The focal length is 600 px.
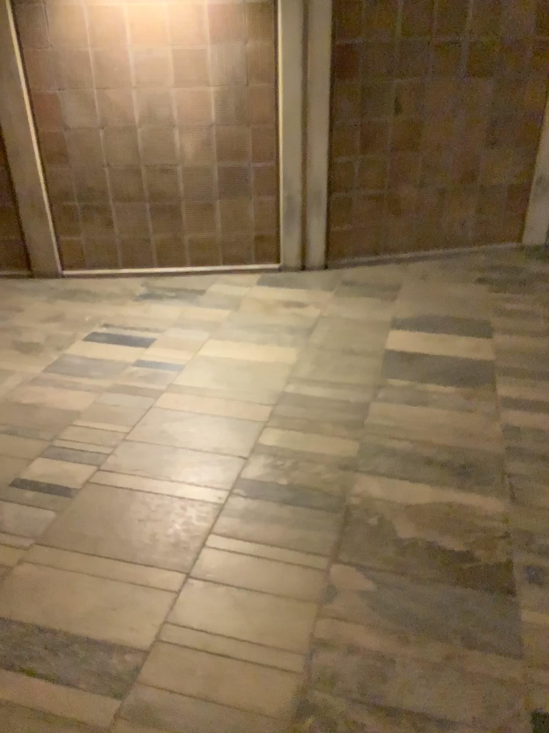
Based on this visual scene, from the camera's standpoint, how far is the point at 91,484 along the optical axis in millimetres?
2457

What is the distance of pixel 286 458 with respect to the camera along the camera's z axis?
259cm

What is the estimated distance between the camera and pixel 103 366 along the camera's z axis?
3.37 m

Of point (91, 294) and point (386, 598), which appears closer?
point (386, 598)

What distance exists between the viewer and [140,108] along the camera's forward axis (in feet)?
13.6

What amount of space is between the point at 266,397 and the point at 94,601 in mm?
1363

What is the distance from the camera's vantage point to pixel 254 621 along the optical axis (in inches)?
72.4

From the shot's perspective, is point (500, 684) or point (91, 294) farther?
point (91, 294)

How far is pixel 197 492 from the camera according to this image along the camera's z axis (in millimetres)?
2398

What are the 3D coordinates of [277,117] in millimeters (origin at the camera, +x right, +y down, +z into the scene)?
(28, -1692, 4199)

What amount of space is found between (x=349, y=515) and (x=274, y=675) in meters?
0.71

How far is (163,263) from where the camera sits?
465cm

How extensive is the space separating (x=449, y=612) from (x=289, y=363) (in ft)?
5.73

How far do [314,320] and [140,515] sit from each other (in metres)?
1.96

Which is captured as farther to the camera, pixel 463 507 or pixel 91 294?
pixel 91 294

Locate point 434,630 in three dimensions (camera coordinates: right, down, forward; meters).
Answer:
(0.49, 0.82, 1.80)

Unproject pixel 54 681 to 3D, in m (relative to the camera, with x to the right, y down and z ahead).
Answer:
(-0.62, 0.91, 1.69)

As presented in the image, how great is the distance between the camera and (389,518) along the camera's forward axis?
7.36ft

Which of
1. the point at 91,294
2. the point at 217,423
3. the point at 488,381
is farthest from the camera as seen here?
the point at 91,294

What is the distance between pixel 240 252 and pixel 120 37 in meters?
1.65

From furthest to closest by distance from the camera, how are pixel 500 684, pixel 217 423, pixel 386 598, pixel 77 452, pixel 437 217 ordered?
pixel 437 217 > pixel 217 423 > pixel 77 452 > pixel 386 598 > pixel 500 684

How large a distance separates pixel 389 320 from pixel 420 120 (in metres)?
1.64

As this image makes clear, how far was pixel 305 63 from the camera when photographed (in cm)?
407
